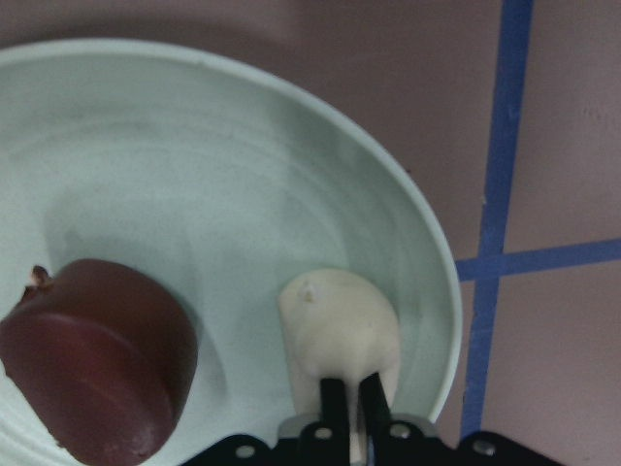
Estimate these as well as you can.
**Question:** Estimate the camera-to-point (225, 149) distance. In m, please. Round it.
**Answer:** 0.14

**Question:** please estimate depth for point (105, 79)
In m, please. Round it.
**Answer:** 0.11

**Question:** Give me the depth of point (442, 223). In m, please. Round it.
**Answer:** 0.16

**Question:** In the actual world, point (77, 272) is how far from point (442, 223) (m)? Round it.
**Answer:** 0.12

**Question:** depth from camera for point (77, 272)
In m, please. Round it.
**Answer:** 0.13

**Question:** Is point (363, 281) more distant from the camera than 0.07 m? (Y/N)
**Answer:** Y.

